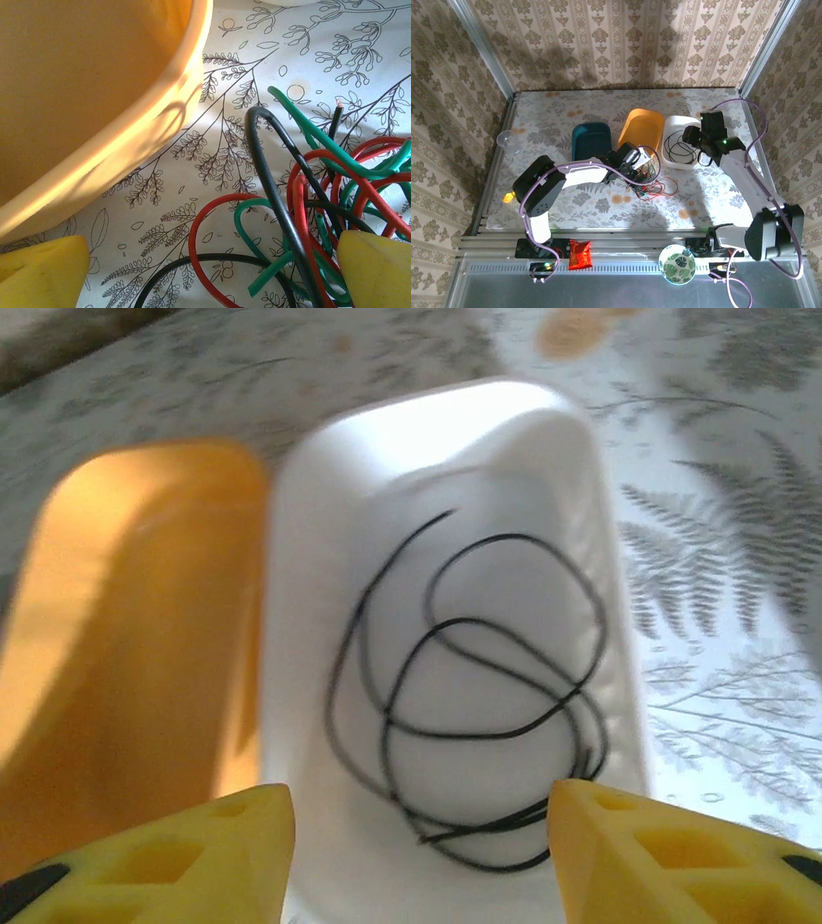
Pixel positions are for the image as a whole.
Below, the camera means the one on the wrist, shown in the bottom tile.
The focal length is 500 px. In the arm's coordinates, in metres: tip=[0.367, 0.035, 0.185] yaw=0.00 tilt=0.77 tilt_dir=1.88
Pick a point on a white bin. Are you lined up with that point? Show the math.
White bin: pixel (295, 565)
Spot straight below the gripper: (514, 779)
Gap right in the image ~ -0.096 m
Gap up in the image ~ 0.105 m
Image right, in the arm's axes = (cos(yaw), sin(yaw)) = (cos(0.00), sin(0.00)) = (1.000, 0.000)
Image up, in the arm's axes = (-sin(yaw), cos(yaw)) = (0.000, 1.000)
Move = gap right * image right + gap up * image up = -0.096 * (1.000, 0.000) + 0.105 * (0.000, 1.000) = (-0.096, 0.105) m
New position = tip + move = (0.367, 0.035) + (-0.096, 0.105) = (0.271, 0.140) m
Length of the move = sqrt((-0.096)**2 + 0.105**2) = 0.142 m
Lined up (within 0.02 m)? 0.142 >= 0.02, so no
